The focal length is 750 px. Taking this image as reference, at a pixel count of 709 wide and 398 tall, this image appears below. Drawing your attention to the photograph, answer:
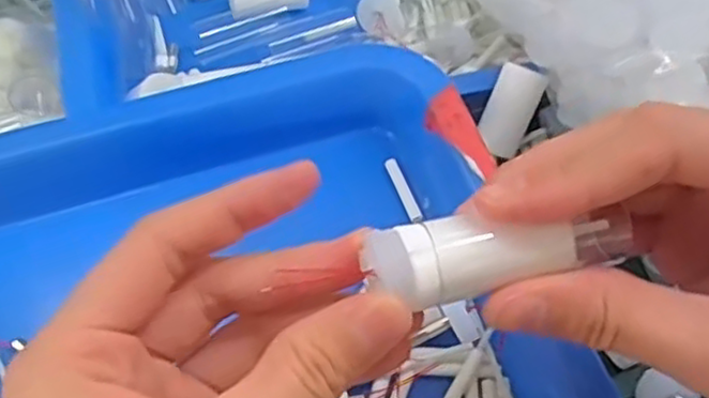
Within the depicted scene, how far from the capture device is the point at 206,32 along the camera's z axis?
38.7 cm

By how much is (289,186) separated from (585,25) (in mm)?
182

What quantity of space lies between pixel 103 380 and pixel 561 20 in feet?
0.79

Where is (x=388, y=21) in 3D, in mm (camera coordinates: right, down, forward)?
(17, -89, 375)

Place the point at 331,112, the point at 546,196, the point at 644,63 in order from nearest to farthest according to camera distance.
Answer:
the point at 546,196 < the point at 644,63 < the point at 331,112

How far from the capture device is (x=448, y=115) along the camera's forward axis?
29.6cm

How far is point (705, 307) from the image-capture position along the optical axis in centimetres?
16.9

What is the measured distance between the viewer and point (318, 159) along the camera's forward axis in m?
0.33

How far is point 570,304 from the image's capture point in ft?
0.57

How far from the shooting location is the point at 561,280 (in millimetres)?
174

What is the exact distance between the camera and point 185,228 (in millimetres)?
179

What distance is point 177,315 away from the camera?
189 mm

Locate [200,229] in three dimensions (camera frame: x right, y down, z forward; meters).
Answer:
(-0.037, 0.007, 0.180)

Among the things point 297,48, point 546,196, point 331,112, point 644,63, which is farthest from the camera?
point 297,48

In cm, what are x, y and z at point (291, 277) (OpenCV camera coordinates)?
(-1.5, 1.9, 18.3)

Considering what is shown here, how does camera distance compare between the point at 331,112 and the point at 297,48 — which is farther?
the point at 297,48

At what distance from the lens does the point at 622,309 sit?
172 millimetres

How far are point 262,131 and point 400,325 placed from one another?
0.19 metres

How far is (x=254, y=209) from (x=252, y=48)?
21.9 centimetres

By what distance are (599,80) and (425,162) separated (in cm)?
7.7

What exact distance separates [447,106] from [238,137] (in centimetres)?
9.8

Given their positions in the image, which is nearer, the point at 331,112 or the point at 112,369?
the point at 112,369

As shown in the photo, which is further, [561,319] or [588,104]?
[588,104]
